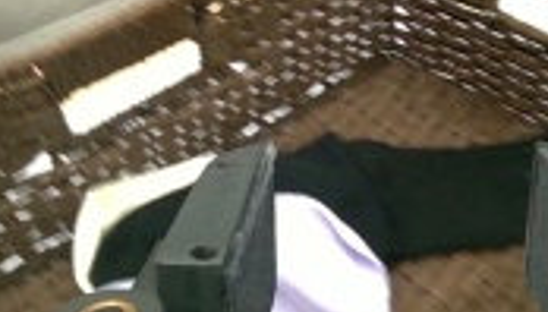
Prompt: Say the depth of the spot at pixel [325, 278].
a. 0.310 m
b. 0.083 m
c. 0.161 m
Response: a

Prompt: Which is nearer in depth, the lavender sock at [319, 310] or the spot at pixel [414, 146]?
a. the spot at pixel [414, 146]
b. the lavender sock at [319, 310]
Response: b

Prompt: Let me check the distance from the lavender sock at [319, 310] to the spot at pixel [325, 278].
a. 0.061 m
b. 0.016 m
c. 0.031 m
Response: b

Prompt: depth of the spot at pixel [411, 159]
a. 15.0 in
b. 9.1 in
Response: a

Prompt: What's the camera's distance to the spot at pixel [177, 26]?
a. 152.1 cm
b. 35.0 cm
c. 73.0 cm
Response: b

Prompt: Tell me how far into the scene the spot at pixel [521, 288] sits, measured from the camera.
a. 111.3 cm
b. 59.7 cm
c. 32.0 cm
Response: c

